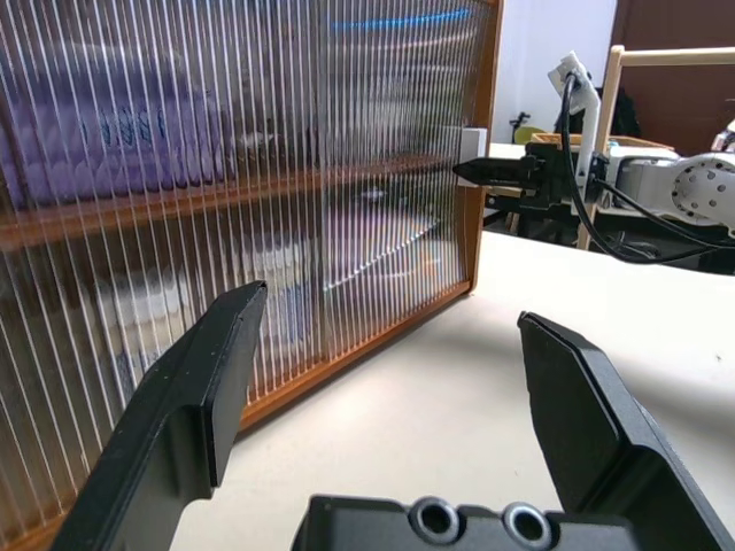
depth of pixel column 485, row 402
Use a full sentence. Pixel column 485, row 402 lies at roughly 33.9 centimeters from the camera.
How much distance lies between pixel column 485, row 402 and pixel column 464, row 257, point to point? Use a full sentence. The estimated distance from pixel column 464, row 257 to pixel column 485, row 402 is 19.0 centimeters.
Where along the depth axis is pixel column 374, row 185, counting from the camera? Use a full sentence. The distance between the lens and pixel column 374, row 185 is 33.5 centimeters.
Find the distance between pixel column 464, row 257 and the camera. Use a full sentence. Pixel column 464, row 257 is at a depth of 48.9 centimeters.
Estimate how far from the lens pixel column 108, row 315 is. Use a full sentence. Seen from the camera, pixel column 108, row 315 lies at a depth of 21.1 centimeters.
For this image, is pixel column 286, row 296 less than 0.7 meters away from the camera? Yes.
